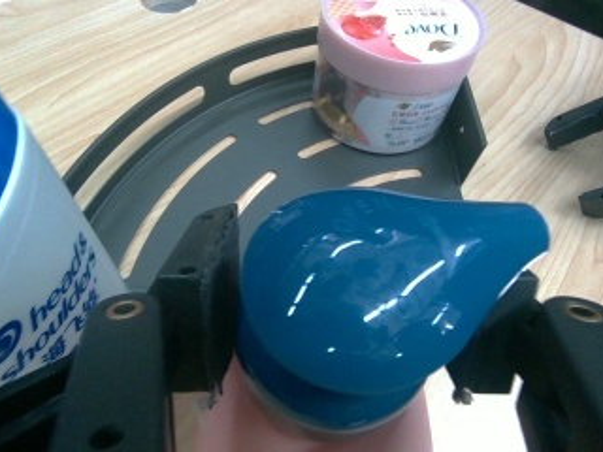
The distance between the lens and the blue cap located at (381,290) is 7.2 centimeters.
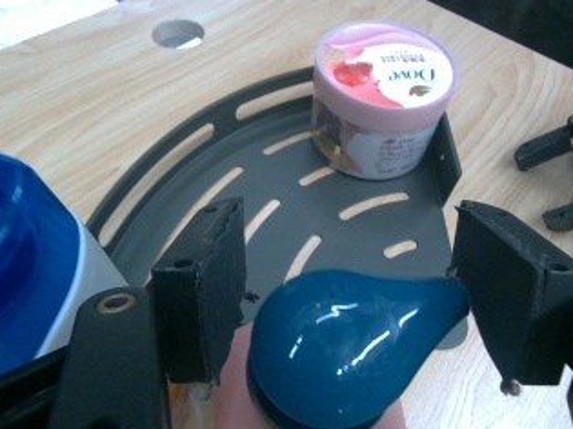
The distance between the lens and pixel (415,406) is 20.6 centimeters.
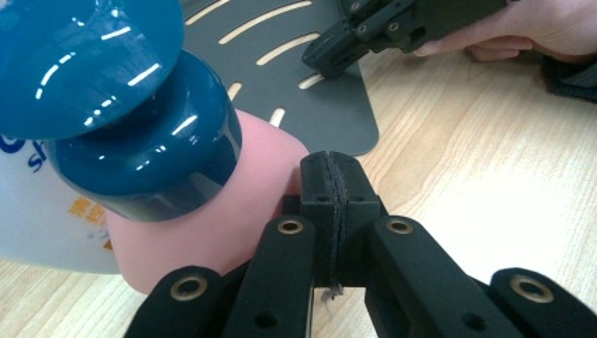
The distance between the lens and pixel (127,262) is 9.5 centimeters.
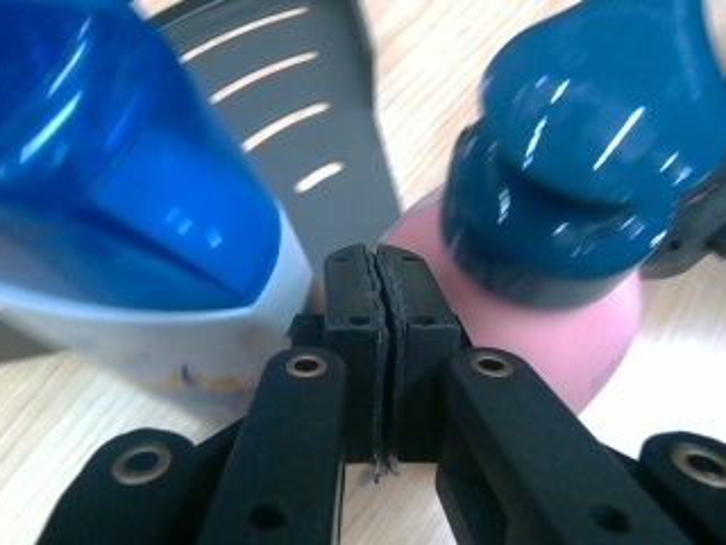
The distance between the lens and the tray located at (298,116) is 26.2 centimeters.
